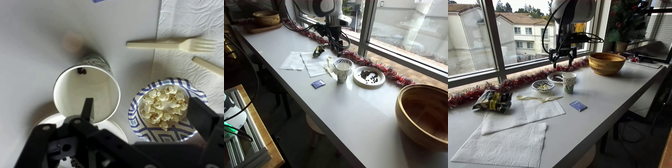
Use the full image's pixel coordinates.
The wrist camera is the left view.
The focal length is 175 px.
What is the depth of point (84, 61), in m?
0.27
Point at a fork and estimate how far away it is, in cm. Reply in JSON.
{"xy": [169, 45], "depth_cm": 29.7}
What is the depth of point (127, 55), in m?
0.32
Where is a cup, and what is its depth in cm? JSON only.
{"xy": [88, 89], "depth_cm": 32.3}
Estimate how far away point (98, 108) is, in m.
0.27
